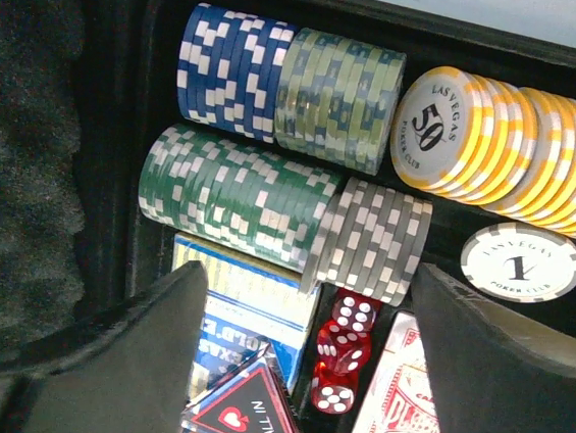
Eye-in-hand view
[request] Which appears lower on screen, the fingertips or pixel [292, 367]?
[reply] pixel [292, 367]
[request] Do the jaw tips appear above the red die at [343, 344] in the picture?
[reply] yes
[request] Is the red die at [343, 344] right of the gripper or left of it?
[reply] right
